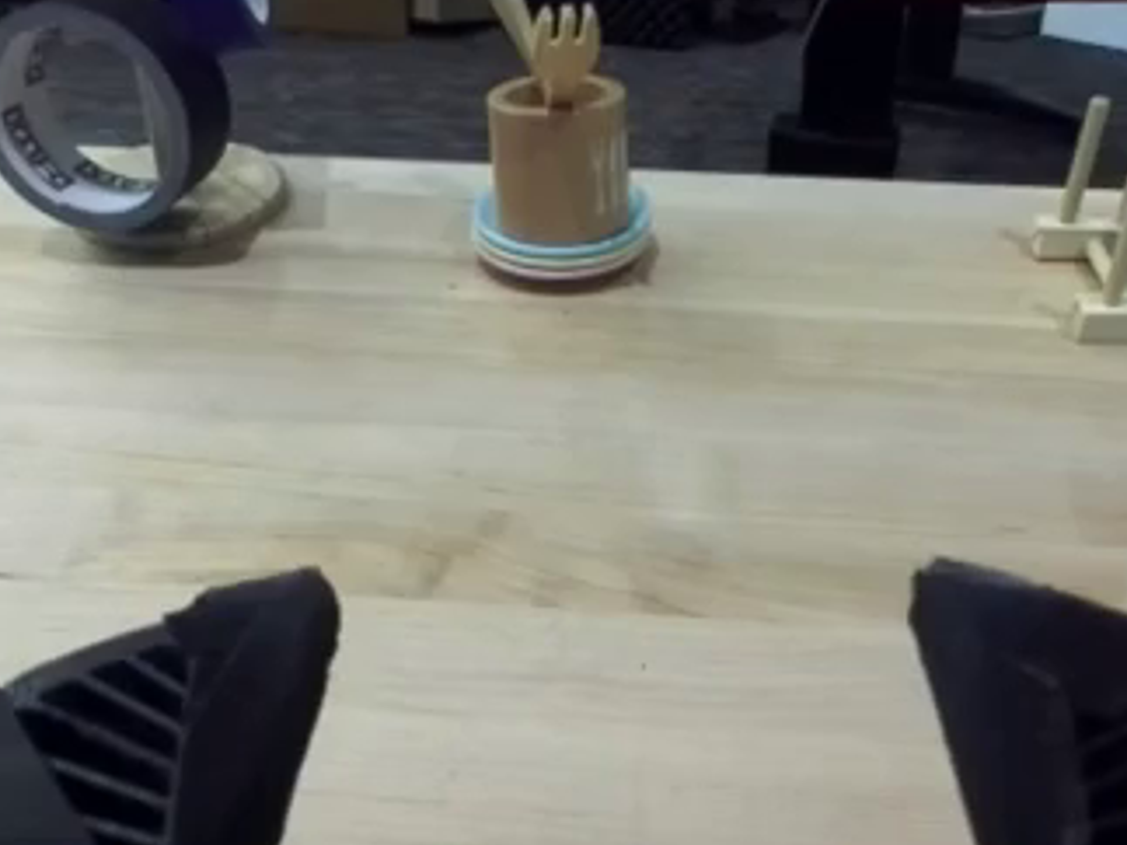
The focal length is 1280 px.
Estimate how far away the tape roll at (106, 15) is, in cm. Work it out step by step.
Physical size ≈ 10.1 cm
Edge pixels: (15, 190), (181, 24)
Size in pixels = √((181 - 15)² + (190 - 24)²) = 235 px
Distance = focal length · physical size / size in pixels = 1280 · 10.1 / 235 = 55.0 cm
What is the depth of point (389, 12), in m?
3.19
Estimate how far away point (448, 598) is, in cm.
40.7
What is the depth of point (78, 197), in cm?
55.5
